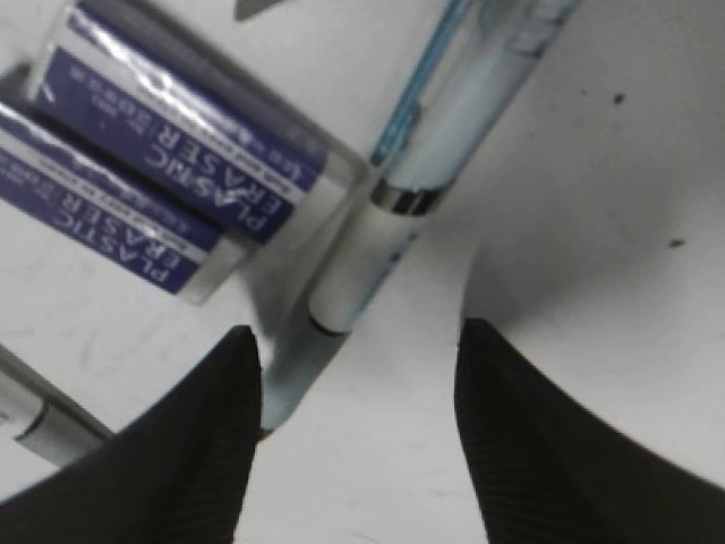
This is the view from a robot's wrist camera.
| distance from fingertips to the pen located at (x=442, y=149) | 0.053 metres |
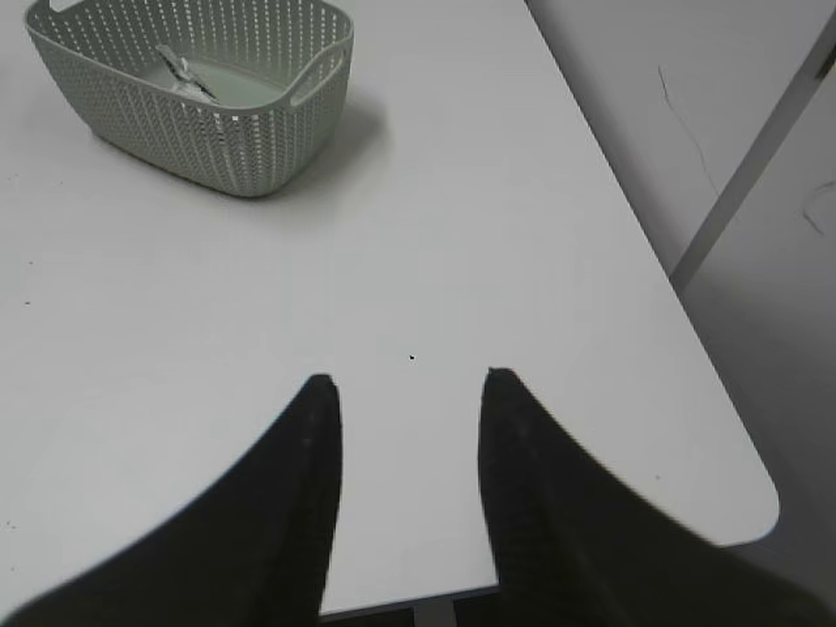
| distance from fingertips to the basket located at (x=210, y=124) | 0.334 metres |
